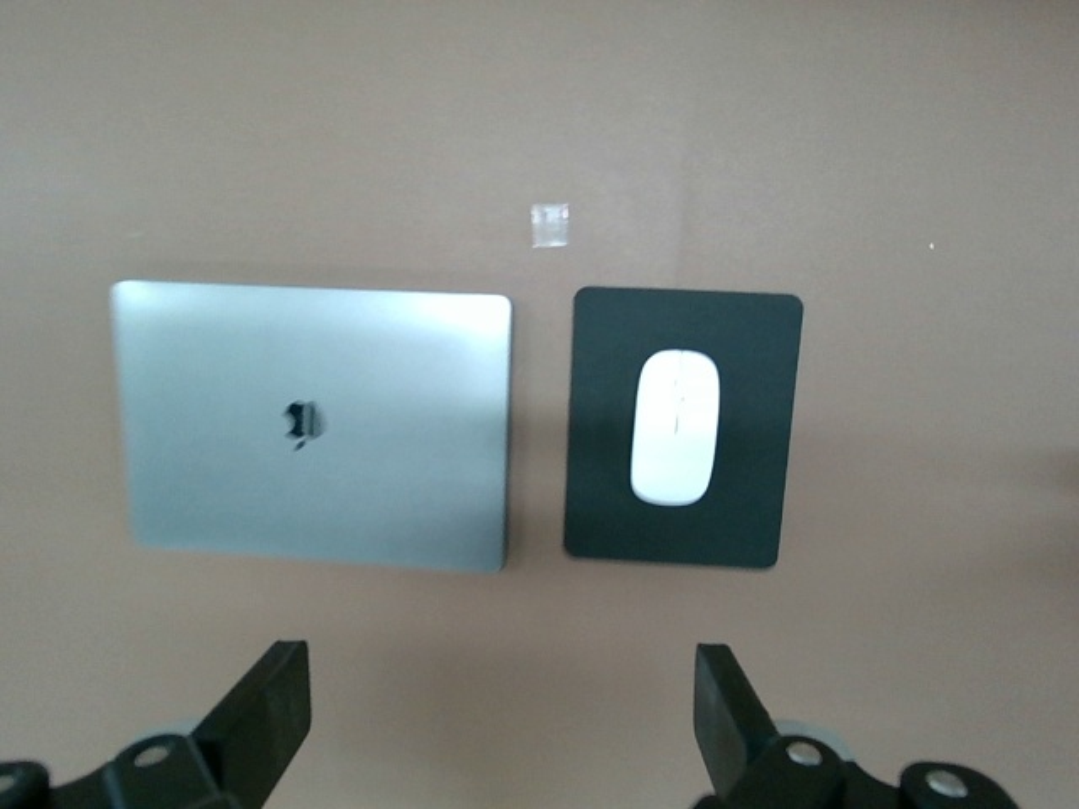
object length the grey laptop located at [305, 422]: 30.4 centimeters
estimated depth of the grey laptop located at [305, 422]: 49.6 centimeters
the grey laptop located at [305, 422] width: 21.0 centimeters
